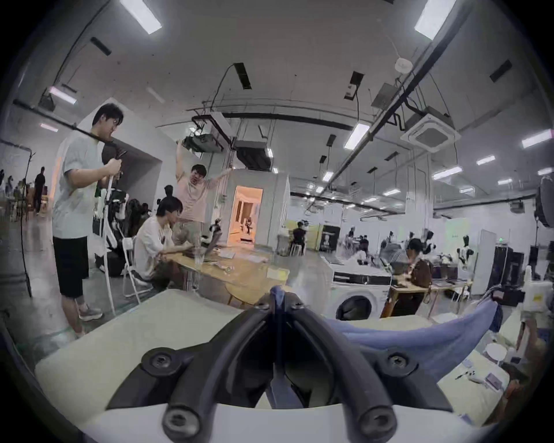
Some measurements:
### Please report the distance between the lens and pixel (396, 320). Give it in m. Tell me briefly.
0.93 m.

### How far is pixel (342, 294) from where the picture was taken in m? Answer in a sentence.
The depth is 1.24 m.

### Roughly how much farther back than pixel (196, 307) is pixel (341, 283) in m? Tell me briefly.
About 0.37 m further away.

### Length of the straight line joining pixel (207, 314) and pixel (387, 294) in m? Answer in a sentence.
It's about 1.50 m.

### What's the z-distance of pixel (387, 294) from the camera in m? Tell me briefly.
Close to 1.22 m.

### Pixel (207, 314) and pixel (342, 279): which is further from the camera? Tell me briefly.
Pixel (342, 279), I'd say.

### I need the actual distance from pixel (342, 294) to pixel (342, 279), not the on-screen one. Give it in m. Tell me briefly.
0.13 m or so.

